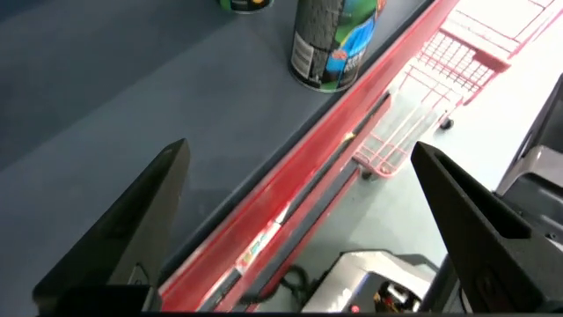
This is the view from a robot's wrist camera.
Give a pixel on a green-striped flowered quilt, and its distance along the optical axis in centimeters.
can't see any green-striped flowered quilt

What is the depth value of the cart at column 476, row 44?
67.6cm

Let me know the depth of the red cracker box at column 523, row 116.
can't see any red cracker box

